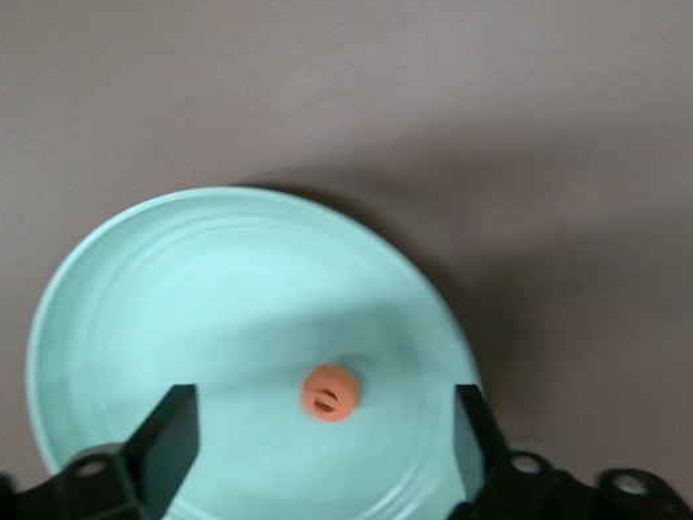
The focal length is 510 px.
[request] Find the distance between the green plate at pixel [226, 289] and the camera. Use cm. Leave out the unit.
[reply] 22.5
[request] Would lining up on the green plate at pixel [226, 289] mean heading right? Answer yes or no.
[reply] no
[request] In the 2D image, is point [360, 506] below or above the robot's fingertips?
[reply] below
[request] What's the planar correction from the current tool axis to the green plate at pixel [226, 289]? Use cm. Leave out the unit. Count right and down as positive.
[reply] -4.8, -2.1
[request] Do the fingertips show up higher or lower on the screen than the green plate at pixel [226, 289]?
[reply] lower
